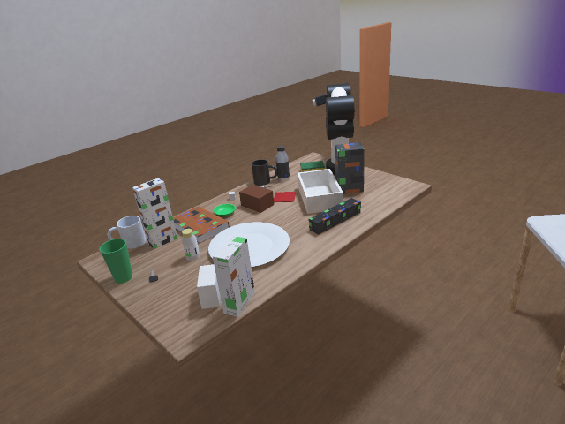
Please tell me the depth of the box at (x=155, y=212) as seen from the camera.
[A] 15.7 ft [B] 4.3 ft [C] 8.3 ft
Answer: B
depth of the tile at (x=284, y=197)
[A] 3.1 ft [B] 5.2 ft
Answer: B
hey which is further back, the bottle at (x=190, y=245) or point (x=489, y=310)
[A] the bottle at (x=190, y=245) [B] point (x=489, y=310)
Answer: B
depth of point (x=191, y=302)
[A] 2.6 ft [B] 3.7 ft
Answer: B
Distance, the box at (x=155, y=212) to the bottle at (x=190, y=245)?
[A] 1.1 ft [B] 1.5 ft [C] 0.8 ft [D] 0.5 ft
Answer: D
depth of point (x=168, y=213)
[A] 4.4 ft [B] 2.6 ft
Answer: A
Can you tell how far point (x=277, y=234) is from the camera?
[A] 8.7 ft [B] 4.5 ft [C] 2.3 ft
Answer: B
